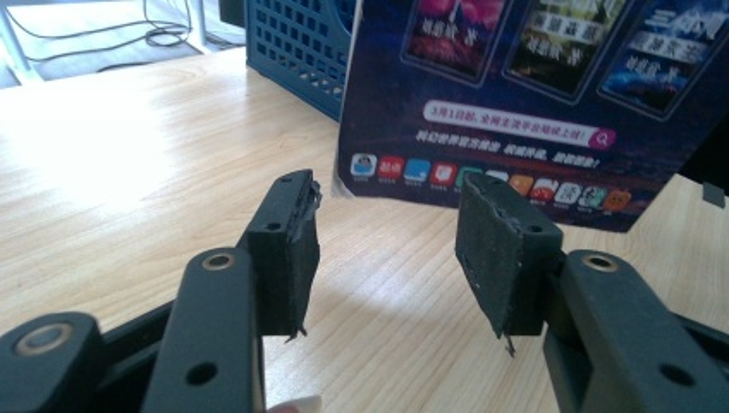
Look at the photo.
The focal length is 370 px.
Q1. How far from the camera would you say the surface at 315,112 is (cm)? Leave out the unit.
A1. 40.5

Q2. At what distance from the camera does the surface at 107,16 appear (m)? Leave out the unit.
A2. 1.855

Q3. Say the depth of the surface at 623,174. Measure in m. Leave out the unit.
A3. 0.202

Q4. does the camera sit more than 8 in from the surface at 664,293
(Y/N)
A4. Y

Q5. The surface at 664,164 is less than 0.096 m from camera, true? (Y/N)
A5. N

